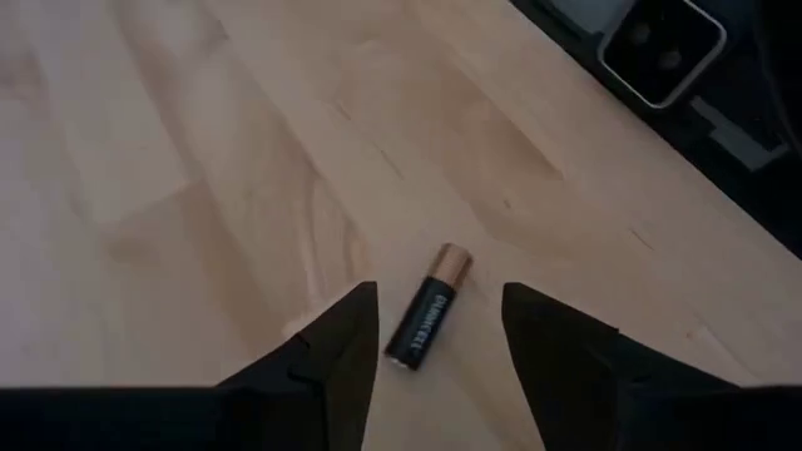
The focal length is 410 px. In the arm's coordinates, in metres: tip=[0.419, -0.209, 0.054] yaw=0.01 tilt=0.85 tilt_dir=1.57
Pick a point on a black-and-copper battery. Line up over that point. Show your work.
Black-and-copper battery: at (426, 321)
Spot straight below the gripper: (430, 339)
Error right in the picture ~ -0.001 m
Error up in the picture ~ 0.007 m
Picture right, in the arm's axes = (cos(yaw), sin(yaw)) = (cos(0.01), sin(0.01)) = (1.000, 0.010)
Picture up, in the arm's axes = (-sin(yaw), cos(yaw)) = (-0.010, 1.000)
Move = error right * picture right + error up * picture up = -0.001 * (1.000, 0.010) + 0.007 * (-0.010, 1.000) = (-0.001, 0.007) m
Goal = tip + move = (0.419, -0.209) + (-0.001, 0.007) = (0.418, -0.202) m
Distance to move = sqrt((-0.001)**2 + 0.007**2) = 0.007 m
Lined up before moving (within 0.02 m)? 0.007 < 0.02, so yes
